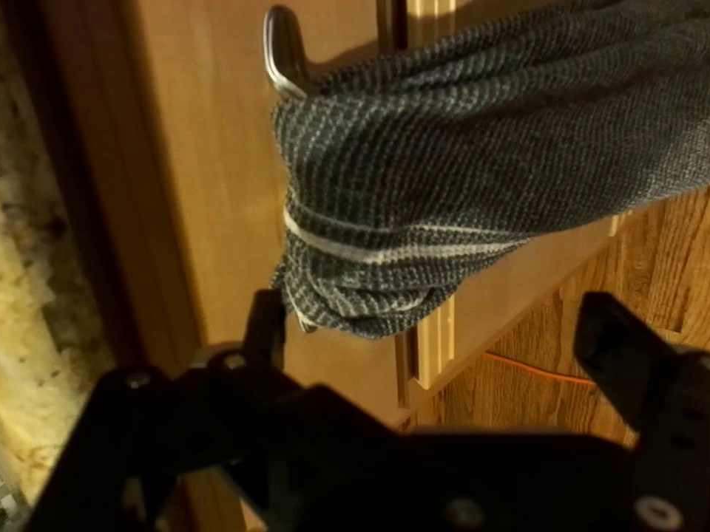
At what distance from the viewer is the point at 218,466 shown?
11.6 cm

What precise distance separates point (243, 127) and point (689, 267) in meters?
0.959

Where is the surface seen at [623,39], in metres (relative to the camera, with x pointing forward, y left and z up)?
(0.262, -0.126, 0.107)

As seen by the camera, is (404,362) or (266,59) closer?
(266,59)

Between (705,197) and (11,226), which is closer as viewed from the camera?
(11,226)

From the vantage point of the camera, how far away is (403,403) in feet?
1.094

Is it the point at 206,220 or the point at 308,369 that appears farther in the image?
the point at 308,369

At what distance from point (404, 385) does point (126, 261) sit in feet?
0.664

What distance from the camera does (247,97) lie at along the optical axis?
19.3cm

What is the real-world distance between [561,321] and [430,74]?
104.9 centimetres

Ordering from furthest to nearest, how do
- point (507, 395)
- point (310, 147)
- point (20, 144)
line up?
point (507, 395), point (310, 147), point (20, 144)

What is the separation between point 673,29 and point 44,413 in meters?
0.321

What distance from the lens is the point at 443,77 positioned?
19.8 cm

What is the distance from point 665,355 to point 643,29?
213 millimetres

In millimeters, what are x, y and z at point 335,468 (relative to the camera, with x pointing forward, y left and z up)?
(81, 3, -30)

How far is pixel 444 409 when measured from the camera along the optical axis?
1.497 m

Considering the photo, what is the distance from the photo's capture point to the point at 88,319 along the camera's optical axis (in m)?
0.147

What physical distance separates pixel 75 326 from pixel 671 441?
0.137 meters

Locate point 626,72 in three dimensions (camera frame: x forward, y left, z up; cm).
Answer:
(24.6, -11.9, 8.6)

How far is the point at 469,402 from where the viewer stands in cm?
141.5

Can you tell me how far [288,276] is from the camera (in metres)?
0.212

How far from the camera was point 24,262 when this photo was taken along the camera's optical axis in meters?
0.128

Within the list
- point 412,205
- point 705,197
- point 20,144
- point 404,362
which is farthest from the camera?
point 705,197
